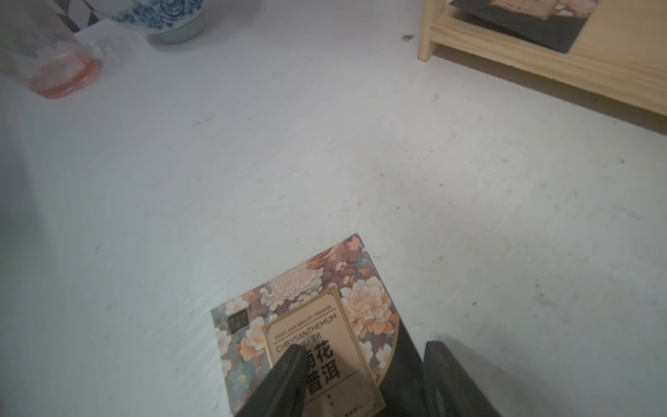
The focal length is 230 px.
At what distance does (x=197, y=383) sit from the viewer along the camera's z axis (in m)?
0.104

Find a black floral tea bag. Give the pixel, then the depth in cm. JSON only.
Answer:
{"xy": [313, 306], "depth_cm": 11.2}

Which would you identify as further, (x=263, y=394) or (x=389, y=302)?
(x=389, y=302)

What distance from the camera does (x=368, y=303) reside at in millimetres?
111

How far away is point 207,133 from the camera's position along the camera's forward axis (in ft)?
0.562

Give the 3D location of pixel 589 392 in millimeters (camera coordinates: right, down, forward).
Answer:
(94, 63, 89)

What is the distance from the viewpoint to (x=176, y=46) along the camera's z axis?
0.226 m

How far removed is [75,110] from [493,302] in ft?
1.101

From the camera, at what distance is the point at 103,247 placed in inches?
5.46

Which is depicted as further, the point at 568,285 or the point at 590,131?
the point at 590,131

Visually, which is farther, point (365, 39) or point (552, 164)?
point (365, 39)

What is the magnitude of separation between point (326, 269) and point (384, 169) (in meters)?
0.066

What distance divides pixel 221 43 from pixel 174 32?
0.043 m

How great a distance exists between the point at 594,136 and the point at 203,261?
0.238m

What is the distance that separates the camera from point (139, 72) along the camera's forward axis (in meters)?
0.215

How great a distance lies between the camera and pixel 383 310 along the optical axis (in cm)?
10.9

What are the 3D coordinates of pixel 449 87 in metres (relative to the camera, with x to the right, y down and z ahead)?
(0.074, -0.087, 0.167)

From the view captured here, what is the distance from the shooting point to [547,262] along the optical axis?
11.1 cm
